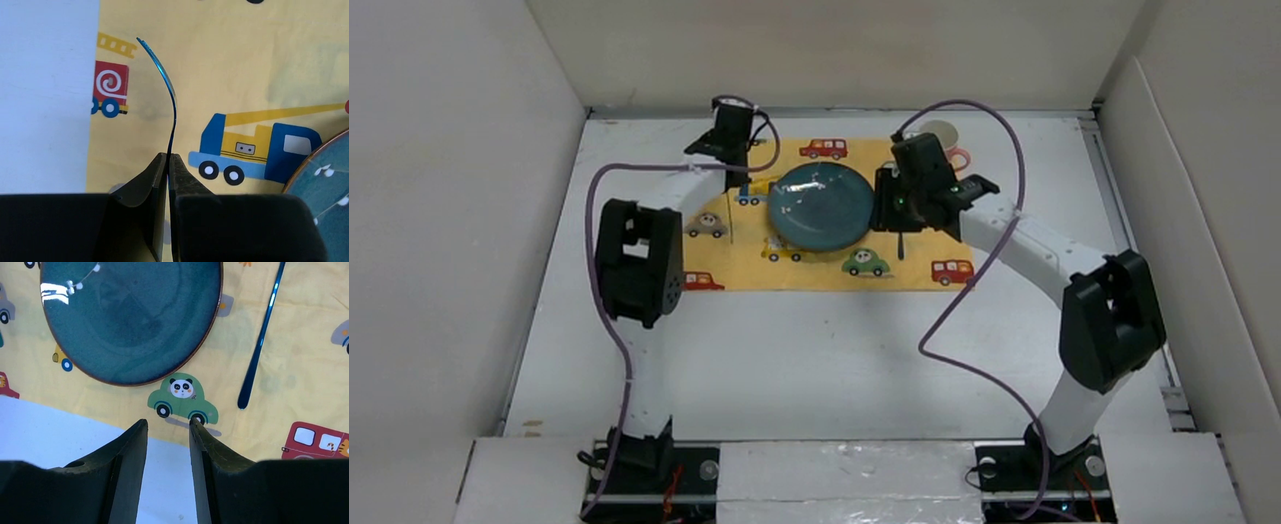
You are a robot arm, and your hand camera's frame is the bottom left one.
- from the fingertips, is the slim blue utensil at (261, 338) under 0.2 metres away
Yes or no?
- yes
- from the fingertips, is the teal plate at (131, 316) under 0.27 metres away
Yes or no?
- yes
